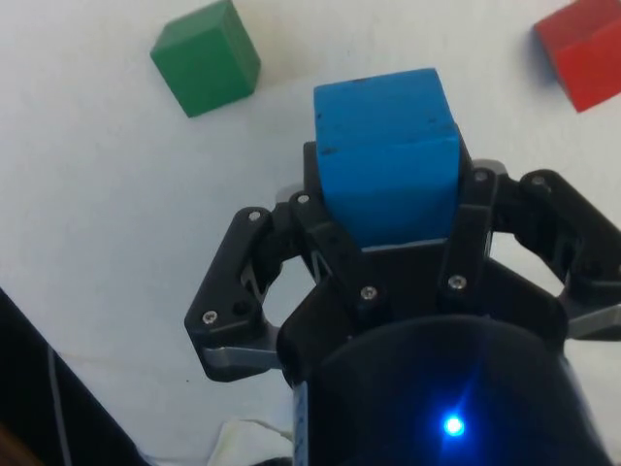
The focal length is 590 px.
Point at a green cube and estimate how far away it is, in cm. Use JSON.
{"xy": [205, 58], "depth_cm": 37.1}
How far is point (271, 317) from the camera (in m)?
0.606
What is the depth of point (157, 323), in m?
0.622
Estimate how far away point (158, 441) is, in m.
0.776
